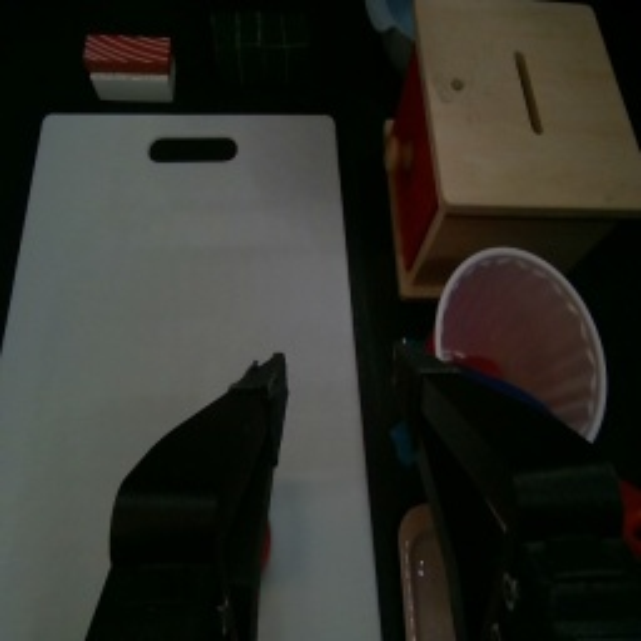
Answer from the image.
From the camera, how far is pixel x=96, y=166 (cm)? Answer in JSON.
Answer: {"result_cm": 33.4}
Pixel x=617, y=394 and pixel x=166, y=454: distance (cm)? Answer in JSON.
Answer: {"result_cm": 35.9}
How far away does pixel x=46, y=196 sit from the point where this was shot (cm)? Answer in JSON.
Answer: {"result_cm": 32.1}
